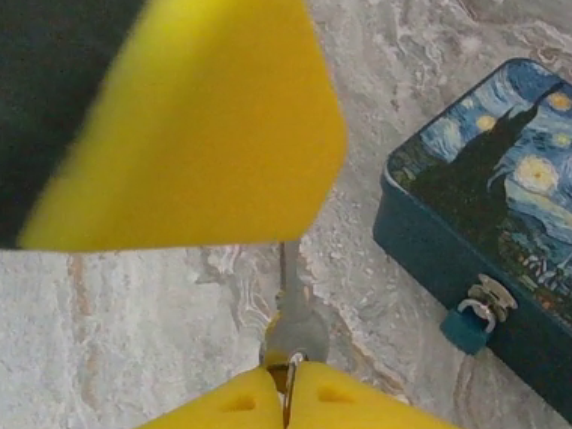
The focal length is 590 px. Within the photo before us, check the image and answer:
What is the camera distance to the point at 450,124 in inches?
12.85

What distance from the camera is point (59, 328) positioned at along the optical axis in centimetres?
34.7

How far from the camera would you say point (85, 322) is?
0.348 meters

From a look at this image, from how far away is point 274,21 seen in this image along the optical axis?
51 millimetres

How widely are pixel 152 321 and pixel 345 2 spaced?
305mm

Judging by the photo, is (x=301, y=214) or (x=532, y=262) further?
(x=532, y=262)

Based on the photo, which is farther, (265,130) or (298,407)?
(298,407)

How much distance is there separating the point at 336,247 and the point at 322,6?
22.3 centimetres

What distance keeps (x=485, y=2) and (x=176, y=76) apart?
0.502 m

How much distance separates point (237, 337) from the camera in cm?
34.4

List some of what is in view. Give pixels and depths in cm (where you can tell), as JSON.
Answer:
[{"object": "key", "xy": [288, 330]}, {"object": "padlock", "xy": [468, 327], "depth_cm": 32.1}]

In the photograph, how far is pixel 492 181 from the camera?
12.11 inches

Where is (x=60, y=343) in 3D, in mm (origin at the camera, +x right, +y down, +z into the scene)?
(-130, 75, 342)

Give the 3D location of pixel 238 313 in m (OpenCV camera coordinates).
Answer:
(-0.028, 0.058, 0.351)

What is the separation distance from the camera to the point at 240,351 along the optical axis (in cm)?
34.0

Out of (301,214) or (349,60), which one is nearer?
(301,214)

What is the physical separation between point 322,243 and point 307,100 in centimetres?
31.5

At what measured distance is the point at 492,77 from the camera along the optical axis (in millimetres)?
342
